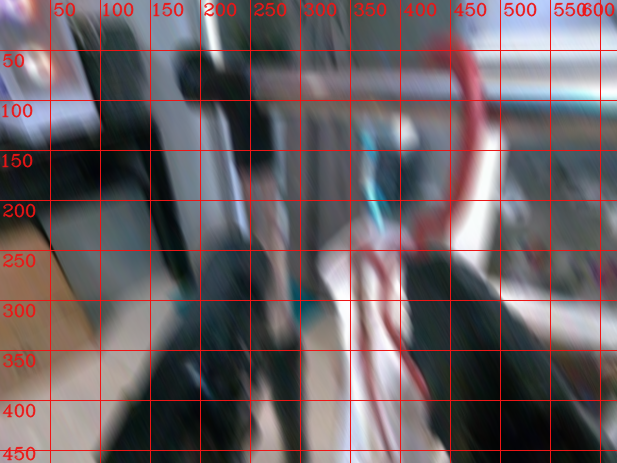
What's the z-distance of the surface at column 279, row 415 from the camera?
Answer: 30.1 cm
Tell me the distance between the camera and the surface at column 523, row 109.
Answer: 11.4 cm
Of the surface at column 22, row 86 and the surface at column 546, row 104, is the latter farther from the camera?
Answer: no
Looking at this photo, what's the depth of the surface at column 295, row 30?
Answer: 100.3 cm
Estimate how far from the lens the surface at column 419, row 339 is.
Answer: 8.5 cm
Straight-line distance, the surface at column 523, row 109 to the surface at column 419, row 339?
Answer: 7.6 cm
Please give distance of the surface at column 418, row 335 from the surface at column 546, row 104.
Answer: 7.6 cm
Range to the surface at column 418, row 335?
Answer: 8.6 cm
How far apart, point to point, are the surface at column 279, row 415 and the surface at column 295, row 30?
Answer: 95.5 cm
